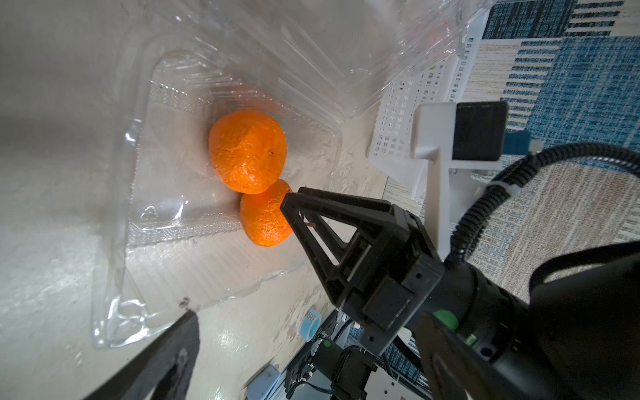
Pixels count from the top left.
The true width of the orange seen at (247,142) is 52mm.
